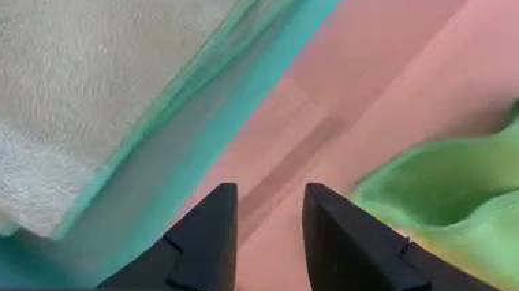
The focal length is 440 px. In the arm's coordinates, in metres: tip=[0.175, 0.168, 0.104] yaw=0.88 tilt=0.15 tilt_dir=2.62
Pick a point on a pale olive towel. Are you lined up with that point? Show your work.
Pale olive towel: pixel (51, 30)
Where the gripper would land: (259, 120)
Gap right in the picture ≈ -0.094 m
Gap up in the picture ≈ 0.046 m
Picture right, in the arm's axes = (cos(yaw), sin(yaw)) = (cos(0.88), sin(0.88)) = (0.637, 0.771)
Picture up, in the arm's axes = (-sin(yaw), cos(yaw)) = (-0.771, 0.637)
Move = gap right × picture right + gap up × picture up = -0.094 × (0.637, 0.771) + 0.046 × (-0.771, 0.637) = (-0.095, -0.043) m
Target = tip + move = (0.175, 0.168) + (-0.095, -0.043) = (0.080, 0.125) m
Distance to move = √((-0.095)² + (-0.043)²) = 0.104 m
Lined up (within 0.02 m)? 0.104 ≥ 0.02, so no
